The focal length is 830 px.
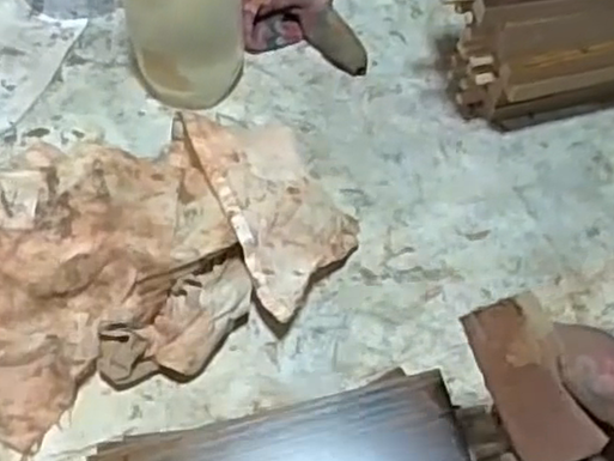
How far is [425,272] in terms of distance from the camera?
52.4cm

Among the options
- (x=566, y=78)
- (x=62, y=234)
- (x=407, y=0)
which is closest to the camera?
(x=62, y=234)

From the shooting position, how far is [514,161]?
0.569m

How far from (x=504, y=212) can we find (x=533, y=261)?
0.124 feet

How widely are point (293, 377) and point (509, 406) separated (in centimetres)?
17.5

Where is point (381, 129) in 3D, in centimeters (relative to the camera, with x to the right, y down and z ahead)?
(5.1, -6.9, 57.6)

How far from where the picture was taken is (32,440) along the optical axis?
465 millimetres

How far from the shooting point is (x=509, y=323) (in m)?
0.335

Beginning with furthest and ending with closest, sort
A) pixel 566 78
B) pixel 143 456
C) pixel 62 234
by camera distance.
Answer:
pixel 566 78, pixel 62 234, pixel 143 456

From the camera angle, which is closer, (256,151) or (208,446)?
(208,446)

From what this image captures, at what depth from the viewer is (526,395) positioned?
0.335m

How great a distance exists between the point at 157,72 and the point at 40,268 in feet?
0.510

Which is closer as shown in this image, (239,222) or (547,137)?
(239,222)

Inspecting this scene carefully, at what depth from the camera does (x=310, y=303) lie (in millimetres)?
512

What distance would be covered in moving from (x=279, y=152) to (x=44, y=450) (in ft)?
0.728

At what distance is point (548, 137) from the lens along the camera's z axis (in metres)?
0.579

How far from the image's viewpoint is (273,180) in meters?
0.497

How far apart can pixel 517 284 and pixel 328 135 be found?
0.532 feet

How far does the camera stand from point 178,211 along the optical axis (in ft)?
1.629

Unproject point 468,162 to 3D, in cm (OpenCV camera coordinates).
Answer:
(10.9, -4.6, 56.3)

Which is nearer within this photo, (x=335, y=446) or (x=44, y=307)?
(x=335, y=446)

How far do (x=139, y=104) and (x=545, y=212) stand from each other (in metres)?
0.287

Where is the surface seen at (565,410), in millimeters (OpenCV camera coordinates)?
(102, 71, 329)
